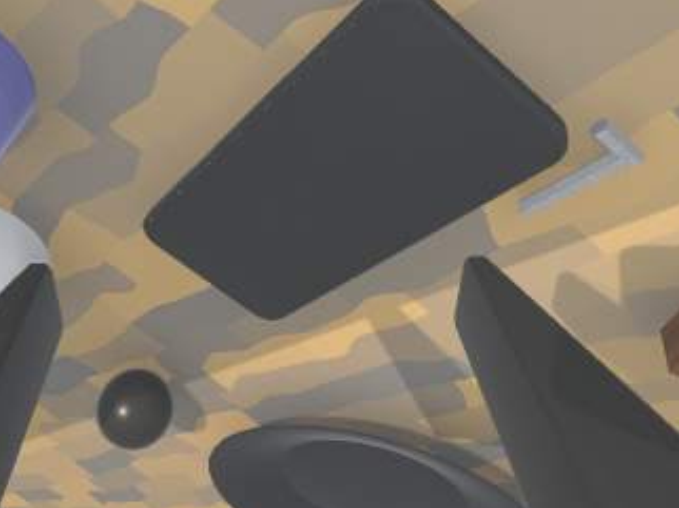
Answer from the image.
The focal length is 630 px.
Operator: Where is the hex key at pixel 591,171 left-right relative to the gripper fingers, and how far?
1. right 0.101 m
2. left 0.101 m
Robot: 1
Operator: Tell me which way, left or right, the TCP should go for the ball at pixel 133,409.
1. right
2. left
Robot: 2
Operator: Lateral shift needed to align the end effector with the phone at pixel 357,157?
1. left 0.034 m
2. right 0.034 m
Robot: 2
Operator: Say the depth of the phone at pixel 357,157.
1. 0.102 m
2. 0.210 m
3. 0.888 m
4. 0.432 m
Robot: 2
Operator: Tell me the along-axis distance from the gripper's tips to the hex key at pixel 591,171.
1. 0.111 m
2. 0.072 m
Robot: 2
